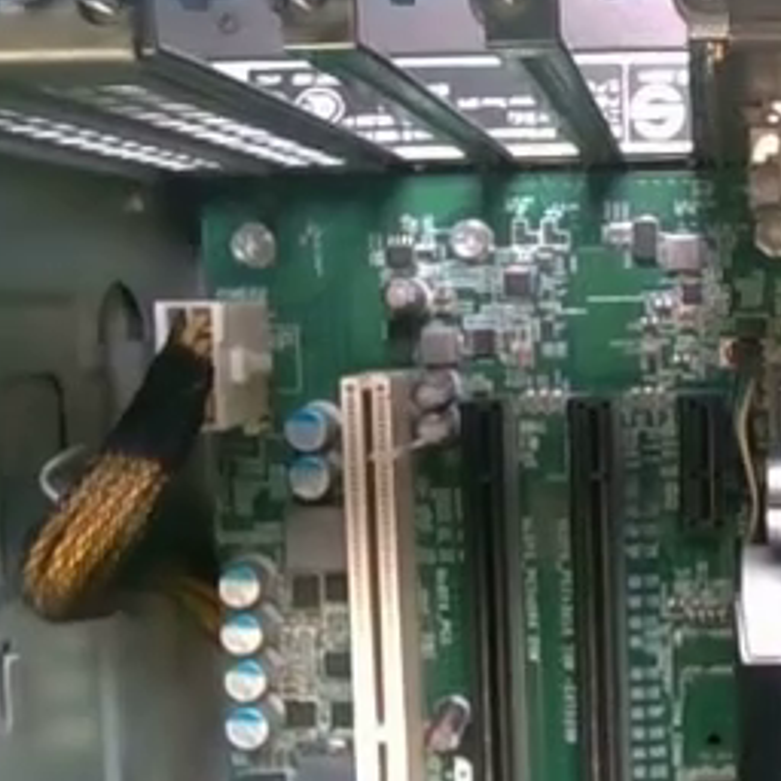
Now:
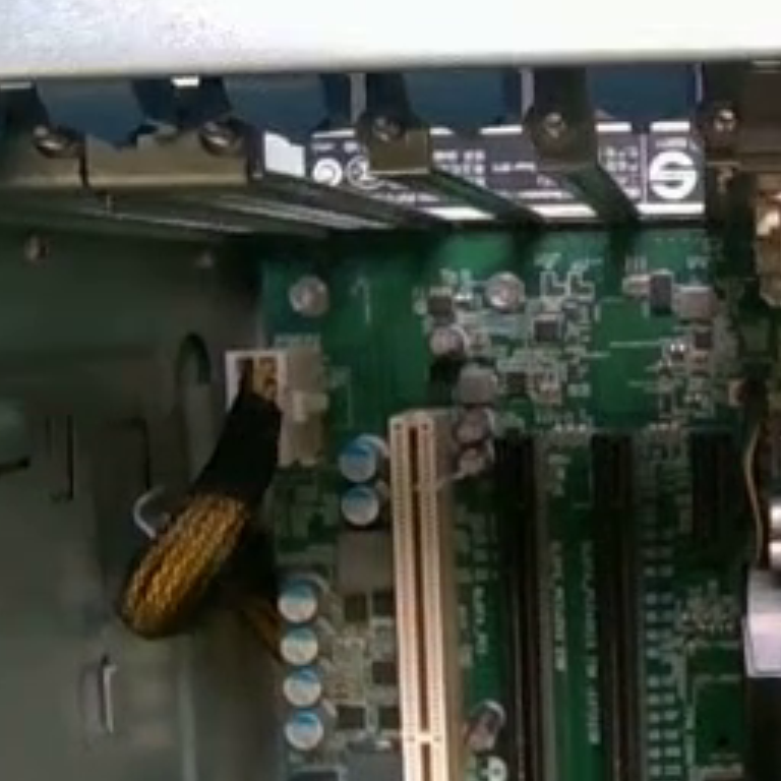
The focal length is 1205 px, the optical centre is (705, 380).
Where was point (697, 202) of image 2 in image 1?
[684, 141]
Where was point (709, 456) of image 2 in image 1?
[698, 422]
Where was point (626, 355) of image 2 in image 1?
[606, 311]
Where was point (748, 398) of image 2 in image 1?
[742, 357]
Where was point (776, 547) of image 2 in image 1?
[775, 518]
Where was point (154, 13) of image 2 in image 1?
out of view
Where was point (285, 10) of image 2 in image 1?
out of view
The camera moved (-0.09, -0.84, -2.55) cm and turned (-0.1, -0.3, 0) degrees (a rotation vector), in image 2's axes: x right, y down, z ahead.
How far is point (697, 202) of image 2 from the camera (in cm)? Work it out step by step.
Same point in image 1: (684, 141)
Lens distortion: small
Without the rotation = (684, 141) rotated by (0.1, 0.3, 0) degrees = (690, 139)
Shift in y = 139 - 202 = -63 px
Pixels from centre = 139 - 380 = -241 px
Depth = (focal length * move down - pixels from centre * move ahead) / shift = (1205 * (-0.84) - (-241) * (-2.55)) / (-63) = (-1012.2 - 614.55) / (-63) = -1626.75 / (-63) = 25.8 cm
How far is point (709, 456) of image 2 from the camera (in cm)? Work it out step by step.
Same point in image 1: (698, 422)
Lens distortion: small
Without the rotation = (698, 422) rotated by (0.1, 0.3, 0) degrees = (704, 420)
Shift in y = 420 - 456 = -36 px
Pixels from centre = 420 - 380 = 40 px
Depth = (focal length * move down - pixels from centre * move ahead) / shift = (1205 * (-0.84) - 40 * (-2.55)) / (-36) = (-1012.2 - (-102)) / (-36) = -910.2 / (-36) = 25.3 cm
